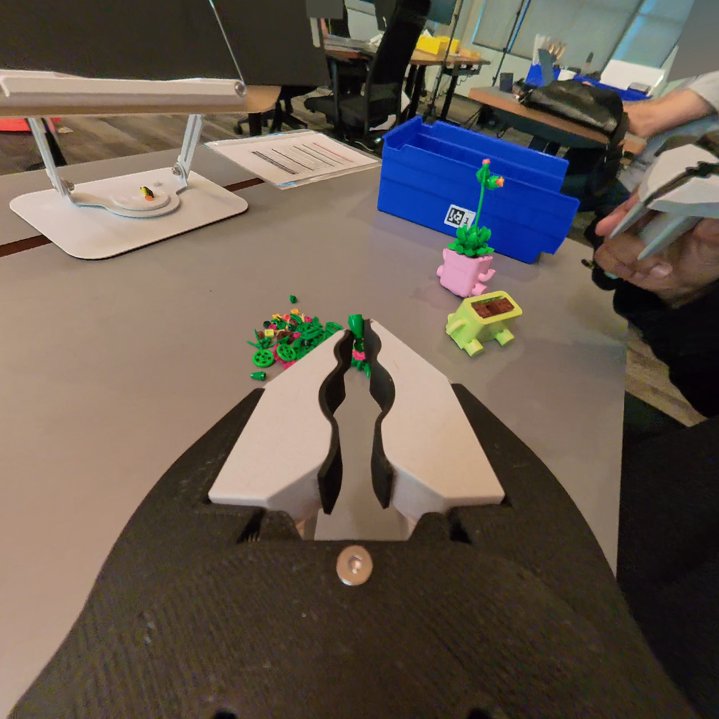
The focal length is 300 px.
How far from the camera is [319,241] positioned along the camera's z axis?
416 mm

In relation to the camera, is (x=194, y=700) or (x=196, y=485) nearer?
(x=194, y=700)

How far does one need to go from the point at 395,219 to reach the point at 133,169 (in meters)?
0.403

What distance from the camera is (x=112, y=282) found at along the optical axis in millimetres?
299

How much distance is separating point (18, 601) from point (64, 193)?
40.6 cm

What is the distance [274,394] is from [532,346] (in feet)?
1.115

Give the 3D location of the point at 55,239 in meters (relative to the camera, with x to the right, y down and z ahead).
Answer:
(-0.322, -0.127, 0.319)

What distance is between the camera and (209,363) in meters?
0.258

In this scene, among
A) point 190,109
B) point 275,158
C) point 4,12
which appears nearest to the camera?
point 4,12

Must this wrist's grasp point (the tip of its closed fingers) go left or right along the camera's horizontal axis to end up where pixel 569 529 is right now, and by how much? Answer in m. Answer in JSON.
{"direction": "right", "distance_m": 0.041}

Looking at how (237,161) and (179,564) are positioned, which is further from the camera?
(237,161)

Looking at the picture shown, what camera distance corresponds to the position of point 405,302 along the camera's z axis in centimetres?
36.1

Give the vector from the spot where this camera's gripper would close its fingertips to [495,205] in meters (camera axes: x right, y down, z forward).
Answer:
(0.194, -0.205, 0.278)

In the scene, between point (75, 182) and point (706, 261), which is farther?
point (75, 182)

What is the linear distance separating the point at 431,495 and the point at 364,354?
74mm

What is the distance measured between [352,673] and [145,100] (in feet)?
1.305

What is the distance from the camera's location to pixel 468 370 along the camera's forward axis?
0.306m

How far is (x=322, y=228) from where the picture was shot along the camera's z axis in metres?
0.440

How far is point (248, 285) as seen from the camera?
0.331m

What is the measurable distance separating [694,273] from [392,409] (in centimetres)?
33.3

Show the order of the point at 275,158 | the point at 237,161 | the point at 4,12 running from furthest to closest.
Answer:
the point at 275,158, the point at 237,161, the point at 4,12

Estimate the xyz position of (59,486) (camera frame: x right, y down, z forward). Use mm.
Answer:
(-183, 77, 184)

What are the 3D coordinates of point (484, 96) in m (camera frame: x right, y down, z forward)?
(0.556, -1.167, 1.340)

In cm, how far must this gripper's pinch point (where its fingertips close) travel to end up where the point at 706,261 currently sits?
30.1

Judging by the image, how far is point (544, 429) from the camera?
0.275 metres

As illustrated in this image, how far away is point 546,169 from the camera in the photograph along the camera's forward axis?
0.540m

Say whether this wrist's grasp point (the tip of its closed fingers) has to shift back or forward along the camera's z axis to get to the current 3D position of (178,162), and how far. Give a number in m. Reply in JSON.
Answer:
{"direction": "forward", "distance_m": 0.264}
